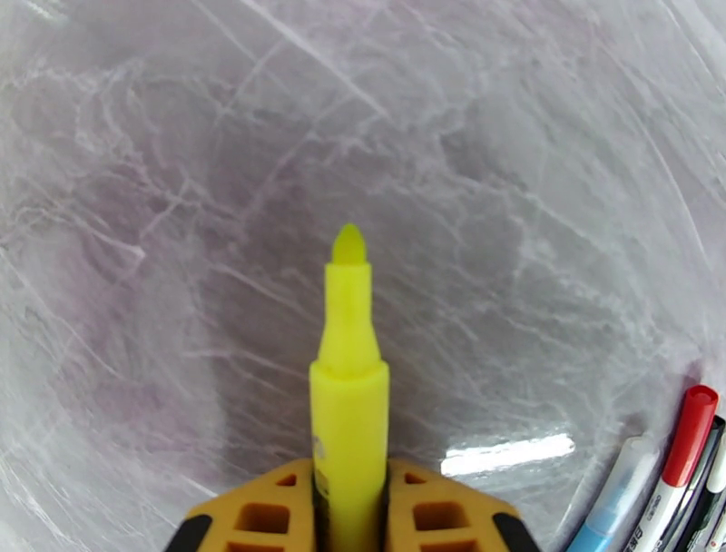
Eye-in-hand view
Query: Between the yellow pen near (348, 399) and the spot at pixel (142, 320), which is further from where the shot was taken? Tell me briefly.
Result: the spot at pixel (142, 320)
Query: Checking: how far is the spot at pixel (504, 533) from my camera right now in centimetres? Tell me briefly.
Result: The spot at pixel (504, 533) sits about 5.3 centimeters away.
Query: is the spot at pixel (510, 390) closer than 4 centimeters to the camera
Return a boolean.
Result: false
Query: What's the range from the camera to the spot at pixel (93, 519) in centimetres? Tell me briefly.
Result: That's 10.0 centimeters.
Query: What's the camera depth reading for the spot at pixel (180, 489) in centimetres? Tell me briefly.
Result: It's about 9.6 centimeters away.
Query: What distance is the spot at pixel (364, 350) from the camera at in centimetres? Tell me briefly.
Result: Maybe 6.5 centimeters.
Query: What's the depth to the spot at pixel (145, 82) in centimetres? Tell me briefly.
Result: Maybe 7.8 centimeters.
